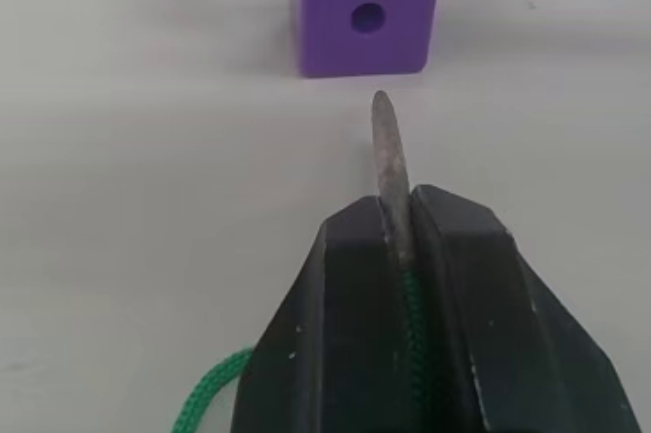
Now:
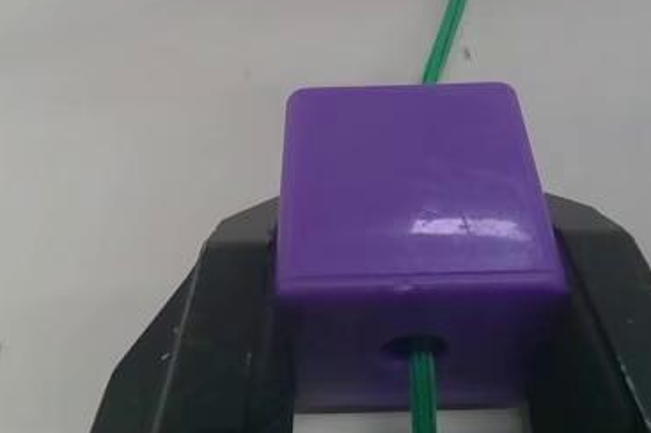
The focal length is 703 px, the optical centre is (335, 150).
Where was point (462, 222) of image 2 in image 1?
moved
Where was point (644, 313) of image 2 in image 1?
on the gripper
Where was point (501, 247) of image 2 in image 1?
moved
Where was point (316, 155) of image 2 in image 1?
moved
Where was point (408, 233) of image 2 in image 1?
moved
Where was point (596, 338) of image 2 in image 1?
on the gripper
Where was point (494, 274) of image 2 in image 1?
moved
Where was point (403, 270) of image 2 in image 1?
moved
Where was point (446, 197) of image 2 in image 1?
moved
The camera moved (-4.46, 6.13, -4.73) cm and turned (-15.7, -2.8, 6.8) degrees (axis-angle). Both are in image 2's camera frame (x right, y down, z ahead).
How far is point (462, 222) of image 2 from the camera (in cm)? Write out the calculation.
In image 1: it moved, so can't triangulate
Depth by eye ≈ 7.5 cm
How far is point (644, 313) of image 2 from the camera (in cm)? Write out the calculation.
In image 1: it moves with the camera, so can't triangulate
Depth by eye ≈ 6.7 cm
